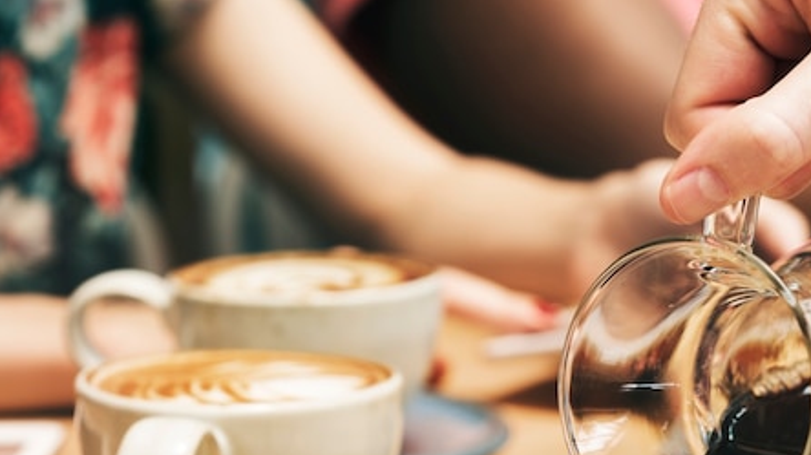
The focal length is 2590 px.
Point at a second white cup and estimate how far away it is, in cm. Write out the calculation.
Location: (284, 307)
Edges: (72, 300), (441, 311)
Apparent size = sqrt((441 - 72)^2 + (311 - 300)^2) = 369 px
True size: about 12.8 cm
Depth = focal length * true size / apparent size = 2590 * 12.8 / 369 = 89.8 cm
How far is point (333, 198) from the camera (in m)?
1.295
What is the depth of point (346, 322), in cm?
88.3
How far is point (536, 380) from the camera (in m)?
1.074
